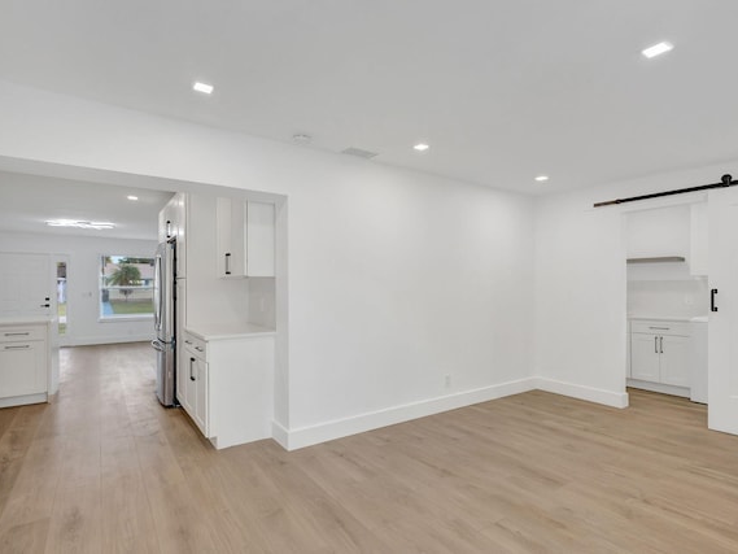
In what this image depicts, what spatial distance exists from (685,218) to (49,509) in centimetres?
678

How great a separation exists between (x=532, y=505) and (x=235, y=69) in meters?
3.06

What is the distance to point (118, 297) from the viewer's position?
10.0 meters

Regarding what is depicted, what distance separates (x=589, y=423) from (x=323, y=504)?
9.24ft

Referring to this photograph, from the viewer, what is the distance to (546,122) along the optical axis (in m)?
2.95

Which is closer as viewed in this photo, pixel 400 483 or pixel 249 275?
pixel 400 483

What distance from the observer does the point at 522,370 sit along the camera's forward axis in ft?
17.0

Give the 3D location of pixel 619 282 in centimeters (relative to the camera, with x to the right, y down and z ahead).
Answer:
(274, 6, 454)

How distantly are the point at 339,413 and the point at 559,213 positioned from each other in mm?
3613

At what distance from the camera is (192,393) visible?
3801 mm

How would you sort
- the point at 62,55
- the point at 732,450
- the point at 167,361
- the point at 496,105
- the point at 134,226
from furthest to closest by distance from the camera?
the point at 134,226
the point at 167,361
the point at 732,450
the point at 496,105
the point at 62,55

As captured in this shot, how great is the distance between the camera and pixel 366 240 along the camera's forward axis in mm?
3842

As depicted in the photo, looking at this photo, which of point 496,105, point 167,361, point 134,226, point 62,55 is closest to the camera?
point 62,55

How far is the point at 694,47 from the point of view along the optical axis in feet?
6.55

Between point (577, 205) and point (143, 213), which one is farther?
point (143, 213)

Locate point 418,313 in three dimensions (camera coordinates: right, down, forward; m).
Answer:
(0.50, 0.37, 4.20)

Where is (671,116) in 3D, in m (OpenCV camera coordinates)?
(2.06, -1.10, 2.82)

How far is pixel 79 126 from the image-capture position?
253 centimetres

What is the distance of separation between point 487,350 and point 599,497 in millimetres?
2250

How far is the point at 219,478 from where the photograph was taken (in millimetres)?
2849

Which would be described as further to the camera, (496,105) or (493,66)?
(496,105)

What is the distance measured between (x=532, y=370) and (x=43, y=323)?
235 inches

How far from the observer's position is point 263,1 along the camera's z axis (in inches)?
66.2
